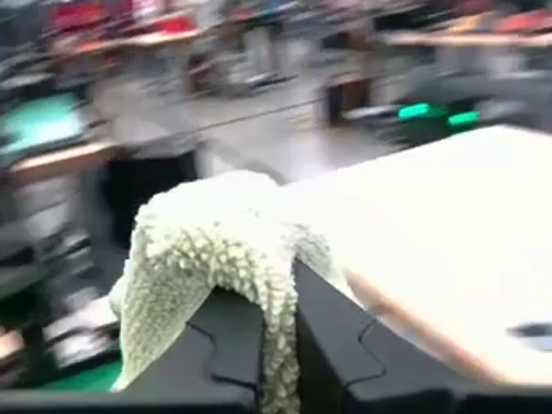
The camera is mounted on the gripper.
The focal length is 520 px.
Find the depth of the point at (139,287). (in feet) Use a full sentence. The point at (139,287) appears at a camera distance of 0.3 ft.
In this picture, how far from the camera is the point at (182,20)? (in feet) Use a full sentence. The distance between the lens and the point at (182,20) is 16.3 ft.
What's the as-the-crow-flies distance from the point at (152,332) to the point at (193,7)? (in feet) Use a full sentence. The actual distance between the point at (152,332) and the point at (193,7) is close to 17.4 ft.
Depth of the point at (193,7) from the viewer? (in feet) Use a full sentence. The camera sees the point at (193,7) at a depth of 16.3 ft.
